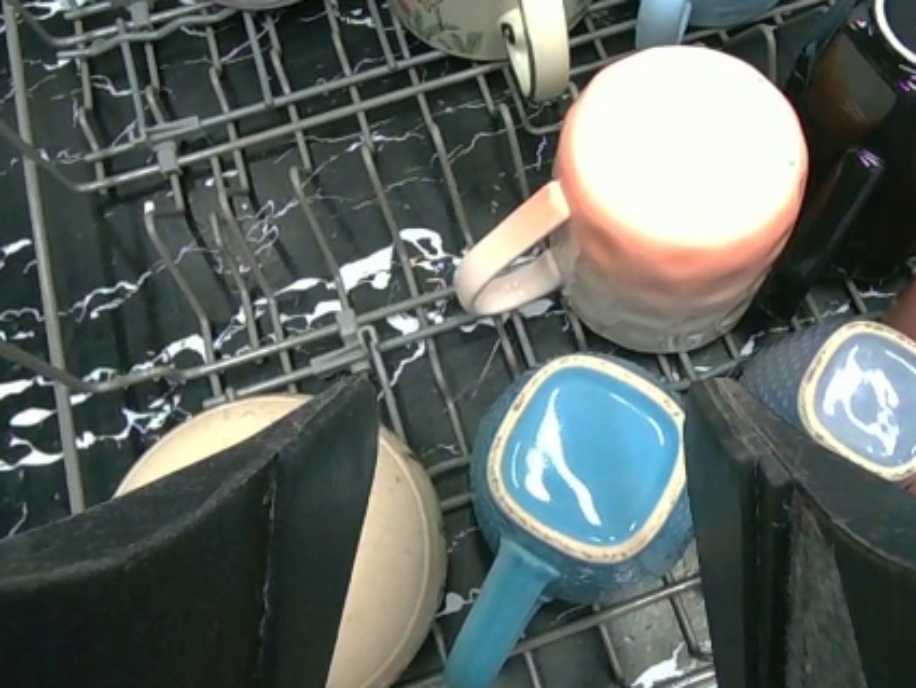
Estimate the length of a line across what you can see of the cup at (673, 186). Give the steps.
True size ~ 11.0 cm
Edges: (580, 318), (754, 72)
Size in the image = sqrt((754 - 580)**2 + (318 - 72)**2) = 301 px
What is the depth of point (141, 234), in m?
0.370
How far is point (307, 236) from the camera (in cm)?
36.9
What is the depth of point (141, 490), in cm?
9.2
